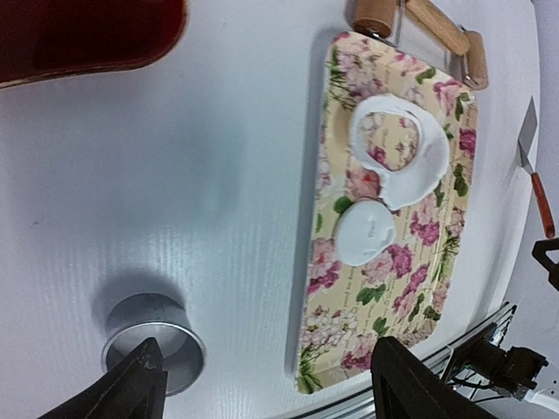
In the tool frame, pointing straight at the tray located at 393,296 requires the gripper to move down.
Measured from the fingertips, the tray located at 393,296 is 21.6 centimetres away.
